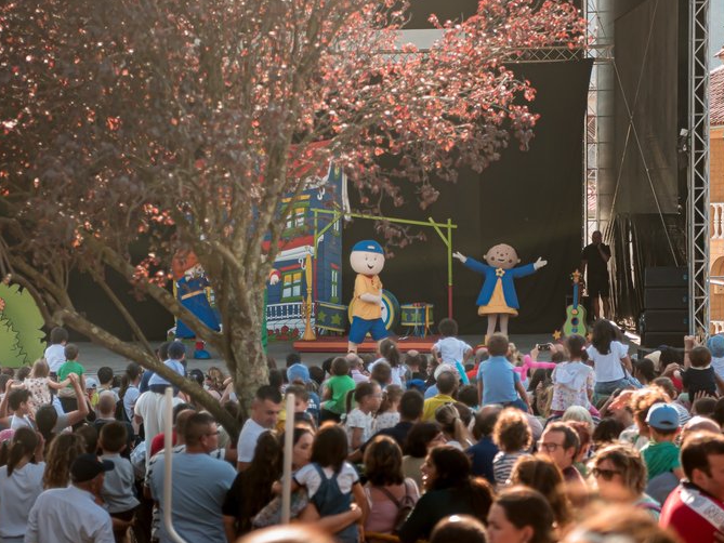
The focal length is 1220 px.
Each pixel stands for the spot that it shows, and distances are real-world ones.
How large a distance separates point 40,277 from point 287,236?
2.30 m

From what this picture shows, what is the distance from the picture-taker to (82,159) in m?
6.32

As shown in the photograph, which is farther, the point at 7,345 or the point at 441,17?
the point at 441,17

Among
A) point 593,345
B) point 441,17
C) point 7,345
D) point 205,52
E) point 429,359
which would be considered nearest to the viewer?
point 205,52

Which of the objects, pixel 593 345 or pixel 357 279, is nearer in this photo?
pixel 593 345

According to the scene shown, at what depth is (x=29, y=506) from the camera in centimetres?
585

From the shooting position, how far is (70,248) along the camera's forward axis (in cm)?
755

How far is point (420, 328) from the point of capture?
1968 centimetres

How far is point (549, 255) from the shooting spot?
68.7 feet

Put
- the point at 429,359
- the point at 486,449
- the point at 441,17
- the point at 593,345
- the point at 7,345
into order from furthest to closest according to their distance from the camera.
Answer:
the point at 441,17 → the point at 7,345 → the point at 429,359 → the point at 593,345 → the point at 486,449

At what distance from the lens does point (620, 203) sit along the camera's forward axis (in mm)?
20181

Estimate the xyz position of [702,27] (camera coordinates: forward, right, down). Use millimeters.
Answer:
(14591, 3965, -2843)

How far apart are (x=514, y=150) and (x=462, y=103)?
39.8 ft

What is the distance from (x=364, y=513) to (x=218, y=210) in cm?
259

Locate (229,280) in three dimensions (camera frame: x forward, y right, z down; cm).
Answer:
(790, -86, 6)

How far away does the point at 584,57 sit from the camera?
814 inches

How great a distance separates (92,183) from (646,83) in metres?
13.0

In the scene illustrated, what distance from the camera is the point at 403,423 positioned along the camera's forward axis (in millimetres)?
6643

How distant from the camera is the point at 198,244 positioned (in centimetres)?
763

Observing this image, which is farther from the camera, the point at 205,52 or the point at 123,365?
the point at 123,365

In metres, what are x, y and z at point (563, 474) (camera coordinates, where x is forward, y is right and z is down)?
(5.22, 0.85, 0.86)

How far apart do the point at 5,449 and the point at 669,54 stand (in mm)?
12236

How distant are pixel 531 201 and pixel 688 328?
618 centimetres
